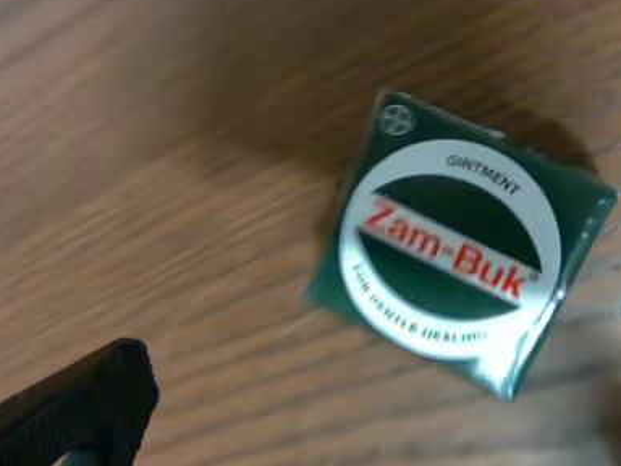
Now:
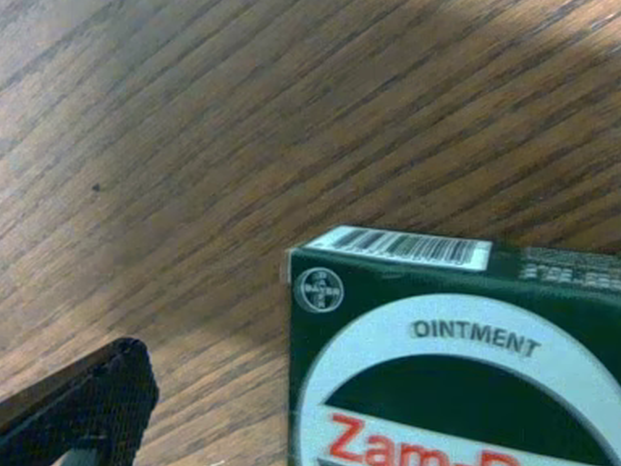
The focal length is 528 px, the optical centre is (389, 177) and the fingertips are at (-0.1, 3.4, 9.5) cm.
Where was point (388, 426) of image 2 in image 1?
[411, 214]
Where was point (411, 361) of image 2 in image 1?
[439, 178]
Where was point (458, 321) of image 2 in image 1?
[477, 161]
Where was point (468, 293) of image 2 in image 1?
[490, 147]
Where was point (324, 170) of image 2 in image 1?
[341, 74]
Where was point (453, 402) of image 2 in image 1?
[457, 215]
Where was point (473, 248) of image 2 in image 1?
[492, 130]
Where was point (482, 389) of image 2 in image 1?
[477, 205]
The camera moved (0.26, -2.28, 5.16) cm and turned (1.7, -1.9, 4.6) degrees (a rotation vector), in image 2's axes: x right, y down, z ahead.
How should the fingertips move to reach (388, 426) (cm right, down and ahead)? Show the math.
Match in image 1: (411, 214)
Lens distortion: small
Without the rotation = (411, 214) rotated by (-1.7, 1.9, -4.6) degrees = (432, 227)
Disparity in y = 227 − 426 = -199 px
Pixels from centre = 227 − 177 = 50 px
Depth = (focal length × move down − pixels from centre × move ahead) / disparity = (528 × (-2.28) − 50 × 5.16) / (-199) = (-1203.84 − 258) / (-199) = -1461.84 / (-199) = 7.3 cm
Right of the camera = (x − centre x) × depth / focal length = (388 − 389) × 7.3 / 528 = 0.0 cm
Down from the camera = (y − centre y) × depth / focal length = (426 − 177) × 7.3 / 528 = 3.4 cm
Offset = (right, down, depth) − fingertips = (0.0, 3.4, 7.3) − (-0.1, 3.4, 9.5) = (0.1, 0.0, -2.2) cm
Would closing now pinch that exact spot? yes
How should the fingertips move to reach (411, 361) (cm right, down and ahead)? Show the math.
Match in image 1: (439, 178)
Lens distortion: small
Without the rotation = (439, 178) rotated by (-1.7, 1.9, -4.6) degrees = (457, 189)
Disparity in y = 189 − 361 = -172 px
Pixels from centre = 189 − 177 = 12 px
Depth = (focal length × move down − pixels from centre × move ahead) / disparity = (528 × (-2.28) − 12 × 5.16) / (-172) = (-1203.84 − 61.92) / (-172) = -1265.76 / (-172) = 7.4 cm
Right of the camera = (x − centre x) × depth / focal length = (411 − 389) × 7.4 / 528 = 0.3 cm
Down from the camera = (y − centre y) × depth / focal length = (361 − 177) × 7.4 / 528 = 2.6 cm
Offset = (right, down, depth) − fingertips = (0.3, 2.6, 7.4) − (-0.1, 3.4, 9.5) = (0.4, -0.8, -2.1) cm
Would closing now pinch that exact spot? maybe
